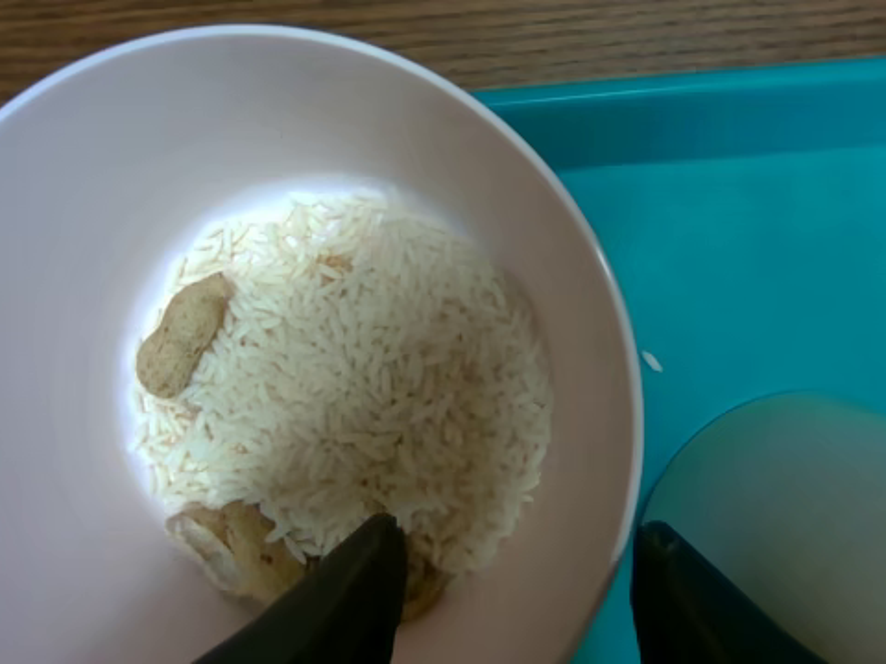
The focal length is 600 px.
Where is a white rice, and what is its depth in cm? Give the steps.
Location: (360, 408)
Endpoints: (296, 554), (410, 211)
Size in pixels = sqrt((410 - 296)**2 + (554 - 211)**2) = 361 px
Actual size ~ 7.4 cm
Depth = focal length * actual size / size in pixels = 600 * 7.4 / 361 = 12.3 cm
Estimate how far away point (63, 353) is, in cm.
11.6
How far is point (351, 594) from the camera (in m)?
0.068
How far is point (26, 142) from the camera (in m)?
0.090
